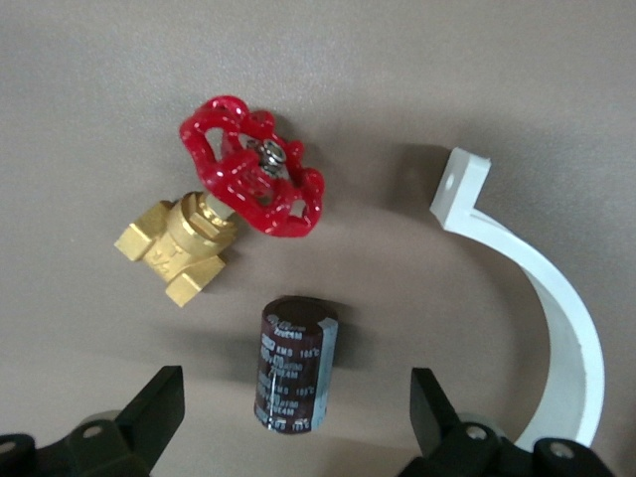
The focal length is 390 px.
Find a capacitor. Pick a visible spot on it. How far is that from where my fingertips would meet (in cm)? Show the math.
Where the fingertips would meet: pixel (297, 388), depth: about 16.4 cm
Capacitor: pixel (299, 325), depth: about 13.9 cm
Ahead = object depth - fingertip depth = 13.9 - 16.4 = -2.5 cm
Right of the fingertips: about 0.3 cm
Down from the fingertips: about -3.2 cm
Total distance = sqrt(ahead^2 + right^2 + down^2) = sqrt((-2.5)^2 + 0.3^2 + (-3.2)^2) = 4.1 cm
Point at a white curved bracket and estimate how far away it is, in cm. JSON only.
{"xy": [570, 406], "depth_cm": 15.1}
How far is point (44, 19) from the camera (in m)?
0.138
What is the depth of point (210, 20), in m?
0.136
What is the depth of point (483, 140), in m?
0.143
